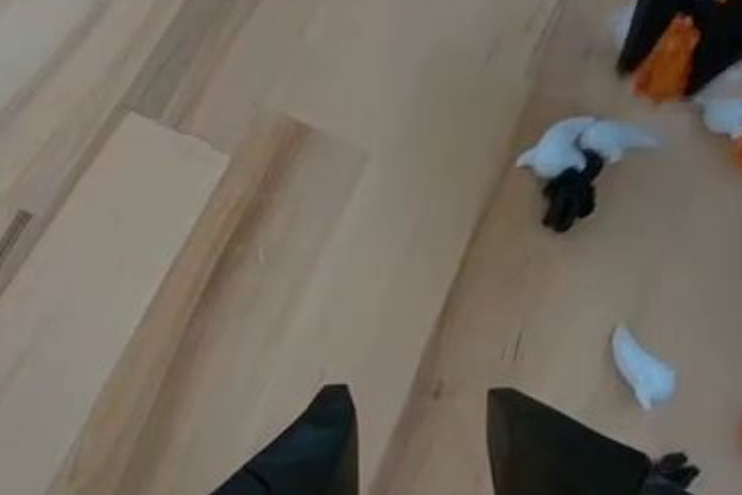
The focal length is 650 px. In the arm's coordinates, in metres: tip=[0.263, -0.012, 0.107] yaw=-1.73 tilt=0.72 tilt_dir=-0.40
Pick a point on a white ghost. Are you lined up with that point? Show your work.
White ghost: at (646, 373)
Going straight down, the gripper lands at: (337, 483)
Gap right in the image ~ 0.111 m
Gap up in the image ~ 0.039 m
Image right, in the arm's axes = (cos(yaw), sin(yaw)) = (cos(-1.73), sin(-1.73)) = (-0.159, -0.987)
Image up, in the arm's axes = (-sin(yaw), cos(yaw)) = (0.987, -0.159)
Move = gap right * image right + gap up * image up = 0.111 * (-0.159, -0.987) + 0.039 * (0.987, -0.159) = (0.021, -0.116) m
New position = tip + move = (0.263, -0.012) + (0.021, -0.116) = (0.284, -0.128) m
Length of the move = sqrt(0.021**2 + (-0.116)**2) = 0.118 m
Lined up (within 0.02 m)? 0.118 >= 0.02, so no
